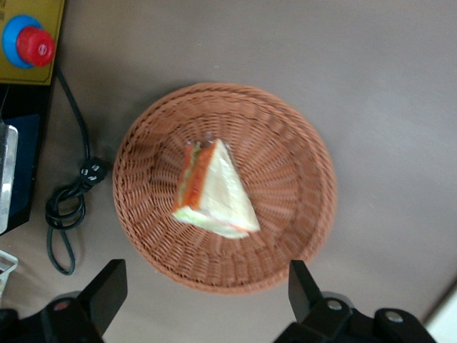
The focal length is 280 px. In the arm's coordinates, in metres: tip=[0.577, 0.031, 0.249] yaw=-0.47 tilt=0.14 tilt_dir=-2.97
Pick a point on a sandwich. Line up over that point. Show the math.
Sandwich: pixel (214, 189)
Going straight down, the gripper lands at: (237, 177)
Gap right in the image: about -0.022 m
Gap up in the image: about -0.001 m
Image right, in the arm's axes = (cos(yaw), sin(yaw)) = (cos(-0.47), sin(-0.47)) = (0.892, -0.453)
Image up, in the arm's axes = (-sin(yaw), cos(yaw)) = (0.453, 0.892)
Move = gap right * image right + gap up * image up = -0.022 * (0.892, -0.453) + (-0.001) * (0.453, 0.892) = (-0.020, 0.009) m
New position = tip + move = (0.577, 0.031) + (-0.020, 0.009) = (0.557, 0.040) m
Length of the move = sqrt((-0.020)^2 + 0.009^2) = 0.022 m
Lined up already (within 0.02 m)? 0.022 >= 0.02, so no
